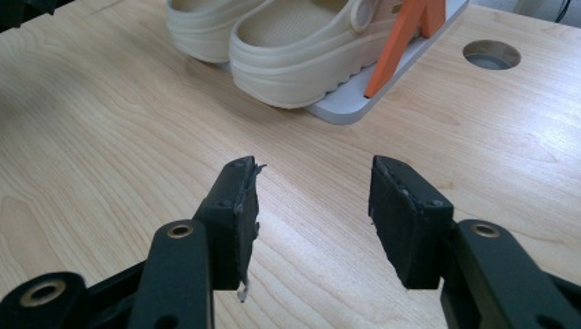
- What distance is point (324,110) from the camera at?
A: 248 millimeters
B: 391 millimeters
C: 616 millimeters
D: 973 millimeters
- A: 248 millimeters
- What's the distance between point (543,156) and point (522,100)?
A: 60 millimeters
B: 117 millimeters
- A: 60 millimeters
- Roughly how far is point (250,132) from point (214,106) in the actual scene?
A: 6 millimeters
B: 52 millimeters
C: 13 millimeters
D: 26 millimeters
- B: 52 millimeters
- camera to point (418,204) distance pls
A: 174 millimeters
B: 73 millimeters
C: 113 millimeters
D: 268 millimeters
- B: 73 millimeters
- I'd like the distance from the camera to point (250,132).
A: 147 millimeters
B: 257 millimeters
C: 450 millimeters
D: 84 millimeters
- B: 257 millimeters
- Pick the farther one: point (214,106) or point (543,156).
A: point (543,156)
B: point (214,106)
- B: point (214,106)
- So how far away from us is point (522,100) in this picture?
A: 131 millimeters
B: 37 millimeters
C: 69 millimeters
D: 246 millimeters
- D: 246 millimeters
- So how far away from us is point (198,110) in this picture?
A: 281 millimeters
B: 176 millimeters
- A: 281 millimeters
